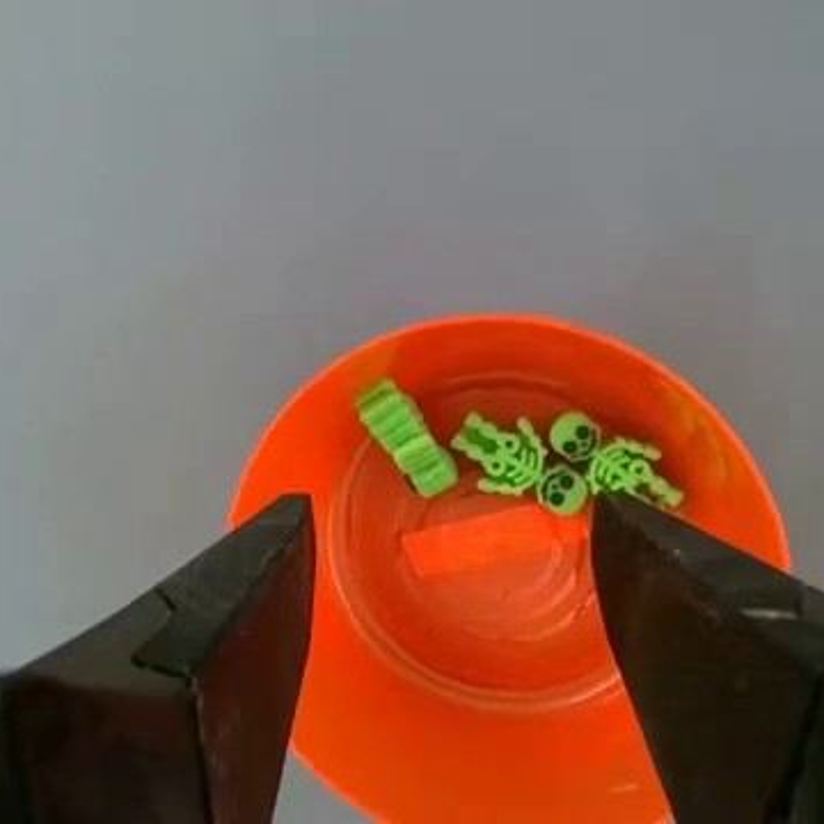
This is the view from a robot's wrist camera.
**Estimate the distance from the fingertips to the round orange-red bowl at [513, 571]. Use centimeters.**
I'd put it at 9.5 cm.

